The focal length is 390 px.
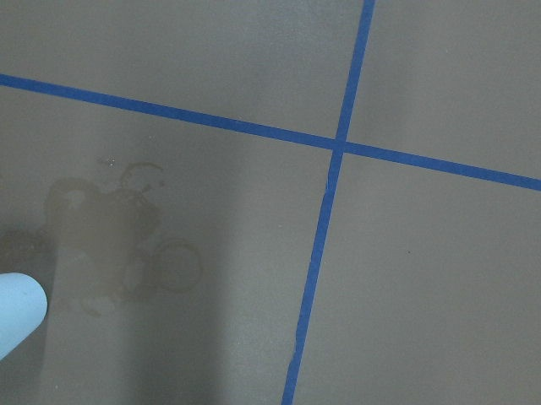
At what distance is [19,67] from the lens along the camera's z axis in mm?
352

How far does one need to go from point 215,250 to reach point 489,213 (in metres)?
0.26

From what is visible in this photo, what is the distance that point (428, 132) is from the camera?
35.7 cm

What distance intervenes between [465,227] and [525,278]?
0.249 ft

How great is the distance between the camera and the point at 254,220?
0.36 m

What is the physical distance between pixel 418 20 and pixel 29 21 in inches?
13.86

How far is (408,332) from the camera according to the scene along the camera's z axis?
36.5 centimetres

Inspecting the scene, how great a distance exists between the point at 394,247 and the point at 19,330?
325 mm

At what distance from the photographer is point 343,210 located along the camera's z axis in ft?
1.18

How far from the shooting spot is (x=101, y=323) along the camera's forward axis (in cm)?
36.2

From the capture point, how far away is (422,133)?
1.170 ft

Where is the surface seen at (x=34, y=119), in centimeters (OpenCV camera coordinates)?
(-21.5, -7.4, 35.4)

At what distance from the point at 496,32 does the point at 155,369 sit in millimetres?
442

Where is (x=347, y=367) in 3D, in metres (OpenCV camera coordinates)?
(0.072, 0.157, 0.366)

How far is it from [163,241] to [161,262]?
2.0 centimetres

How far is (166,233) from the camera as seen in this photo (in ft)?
1.18

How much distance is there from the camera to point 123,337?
0.36m

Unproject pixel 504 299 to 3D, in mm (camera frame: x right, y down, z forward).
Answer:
(219, 92, 365)
